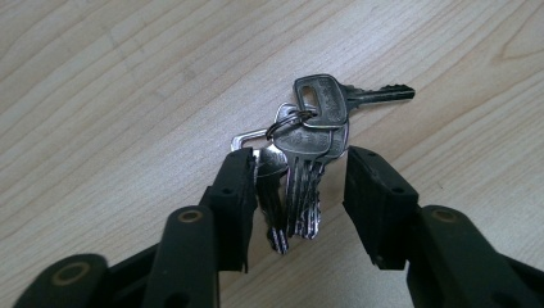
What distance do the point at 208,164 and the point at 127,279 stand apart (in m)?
0.06

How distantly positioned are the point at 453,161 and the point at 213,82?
107 millimetres

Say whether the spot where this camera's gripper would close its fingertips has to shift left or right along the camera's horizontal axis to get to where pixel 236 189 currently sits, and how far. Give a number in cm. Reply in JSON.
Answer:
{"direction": "left", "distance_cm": 1.9}

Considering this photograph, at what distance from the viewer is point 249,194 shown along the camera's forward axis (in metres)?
0.09

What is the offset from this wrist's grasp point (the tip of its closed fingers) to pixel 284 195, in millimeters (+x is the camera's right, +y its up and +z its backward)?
(-5, -10, -1)

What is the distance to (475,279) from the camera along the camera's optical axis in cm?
4.9

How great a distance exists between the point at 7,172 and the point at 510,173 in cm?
21.3

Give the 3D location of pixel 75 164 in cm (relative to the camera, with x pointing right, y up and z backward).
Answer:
(-8.5, -0.5, -11.9)

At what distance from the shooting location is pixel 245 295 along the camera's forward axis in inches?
4.49

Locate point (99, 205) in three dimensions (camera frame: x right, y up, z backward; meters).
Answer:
(-0.074, -0.022, -0.118)

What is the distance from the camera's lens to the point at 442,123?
117 millimetres

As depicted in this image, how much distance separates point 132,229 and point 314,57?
0.349 feet

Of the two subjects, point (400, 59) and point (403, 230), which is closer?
point (403, 230)

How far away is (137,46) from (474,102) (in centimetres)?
14.7

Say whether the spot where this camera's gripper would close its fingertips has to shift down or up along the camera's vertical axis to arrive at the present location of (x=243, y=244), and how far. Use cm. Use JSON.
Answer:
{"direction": "down", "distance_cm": 1.7}

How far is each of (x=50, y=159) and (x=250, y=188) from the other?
9.4cm

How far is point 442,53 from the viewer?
4.68 inches

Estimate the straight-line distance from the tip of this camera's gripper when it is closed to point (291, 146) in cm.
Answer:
1.1

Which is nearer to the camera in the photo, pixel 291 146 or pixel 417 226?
pixel 417 226

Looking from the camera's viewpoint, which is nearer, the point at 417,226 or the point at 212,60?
the point at 417,226

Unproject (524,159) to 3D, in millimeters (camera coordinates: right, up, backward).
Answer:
(105, -2, -115)

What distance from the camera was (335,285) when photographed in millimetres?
113

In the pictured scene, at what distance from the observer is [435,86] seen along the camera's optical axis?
0.387ft

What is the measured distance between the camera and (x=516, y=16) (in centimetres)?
11.9

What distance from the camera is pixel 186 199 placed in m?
0.12
